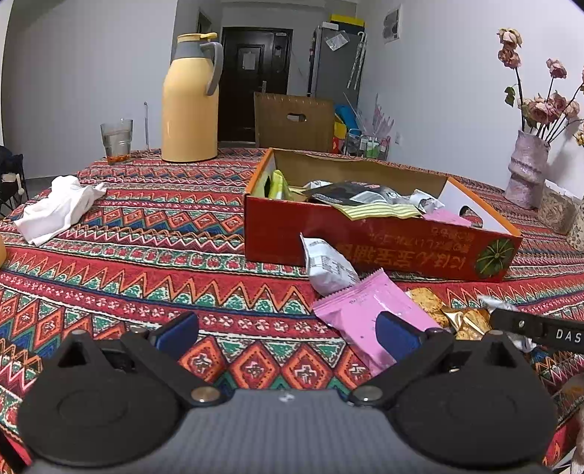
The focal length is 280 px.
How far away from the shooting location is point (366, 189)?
27.8 cm

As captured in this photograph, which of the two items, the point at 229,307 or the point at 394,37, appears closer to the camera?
the point at 229,307

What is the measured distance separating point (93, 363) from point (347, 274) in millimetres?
192

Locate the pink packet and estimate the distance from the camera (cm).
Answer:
[363,312], 19.4 cm

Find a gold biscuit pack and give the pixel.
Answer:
(448, 312)

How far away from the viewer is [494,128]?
90.3 centimetres

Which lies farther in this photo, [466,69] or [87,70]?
[87,70]

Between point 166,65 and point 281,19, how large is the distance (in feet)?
8.841

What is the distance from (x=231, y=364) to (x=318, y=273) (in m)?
0.091

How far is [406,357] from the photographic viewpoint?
7.6 cm

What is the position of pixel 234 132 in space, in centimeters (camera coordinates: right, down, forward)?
(-100.0, -183.8, 457.7)

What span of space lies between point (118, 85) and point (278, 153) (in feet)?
9.200

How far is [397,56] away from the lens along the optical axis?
177.9 centimetres

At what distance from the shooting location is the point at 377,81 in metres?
2.252

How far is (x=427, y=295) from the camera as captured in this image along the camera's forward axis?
0.747 feet

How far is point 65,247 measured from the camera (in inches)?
9.94

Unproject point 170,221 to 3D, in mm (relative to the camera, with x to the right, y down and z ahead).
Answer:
(-155, -20, 332)

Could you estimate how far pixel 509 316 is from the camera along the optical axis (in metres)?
0.165

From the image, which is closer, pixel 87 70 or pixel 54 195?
pixel 54 195
